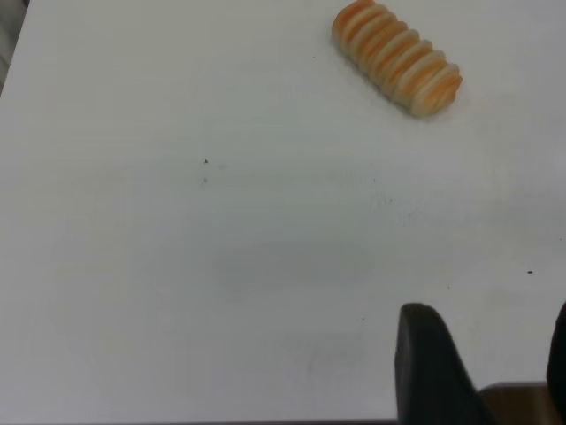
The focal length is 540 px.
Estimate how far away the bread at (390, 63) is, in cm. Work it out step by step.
Real span: about 6.0 cm
Endpoints: (375, 83), (416, 32)
Span in pixels = sqrt((416 - 375)^2 + (83 - 32)^2) = 65 px
Depth = focal length * real span / span in pixels = 540 * 6.0 / 65 = 49.8 cm
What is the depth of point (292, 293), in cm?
44.3
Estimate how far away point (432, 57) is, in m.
0.505
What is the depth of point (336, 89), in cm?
54.0
